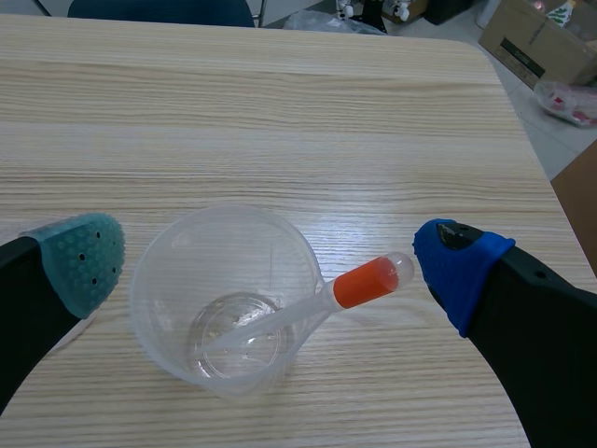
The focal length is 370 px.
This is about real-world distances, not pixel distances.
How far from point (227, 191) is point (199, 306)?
9.3cm

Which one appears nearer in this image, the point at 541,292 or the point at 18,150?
the point at 541,292

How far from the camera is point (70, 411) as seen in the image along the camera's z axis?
19.9 cm

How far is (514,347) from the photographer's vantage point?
7.9cm

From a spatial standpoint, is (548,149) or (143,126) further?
(548,149)

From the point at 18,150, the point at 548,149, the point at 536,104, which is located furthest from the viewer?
the point at 536,104

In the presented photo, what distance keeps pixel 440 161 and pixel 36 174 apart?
0.331m

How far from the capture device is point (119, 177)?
0.282 m

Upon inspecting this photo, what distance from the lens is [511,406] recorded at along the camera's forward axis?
0.728ft

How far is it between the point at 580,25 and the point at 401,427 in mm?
2270

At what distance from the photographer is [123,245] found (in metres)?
0.110

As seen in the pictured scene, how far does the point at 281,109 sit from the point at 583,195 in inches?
24.00

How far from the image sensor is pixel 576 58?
1626 millimetres

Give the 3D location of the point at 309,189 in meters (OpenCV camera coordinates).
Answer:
(0.004, -0.026, 0.294)

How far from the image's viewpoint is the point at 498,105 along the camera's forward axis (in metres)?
0.374

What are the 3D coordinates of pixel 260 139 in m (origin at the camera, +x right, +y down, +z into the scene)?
(-0.038, -0.071, 0.317)

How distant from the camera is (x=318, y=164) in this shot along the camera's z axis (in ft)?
1.012

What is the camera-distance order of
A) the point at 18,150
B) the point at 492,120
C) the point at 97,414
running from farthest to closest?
the point at 492,120 > the point at 18,150 > the point at 97,414

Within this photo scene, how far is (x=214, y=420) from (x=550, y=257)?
0.270 m

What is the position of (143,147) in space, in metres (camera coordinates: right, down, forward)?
(-0.133, -0.061, 0.300)

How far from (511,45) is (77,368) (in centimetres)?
222.8

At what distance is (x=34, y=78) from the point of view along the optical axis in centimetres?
32.8

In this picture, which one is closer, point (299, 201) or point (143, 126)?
point (299, 201)
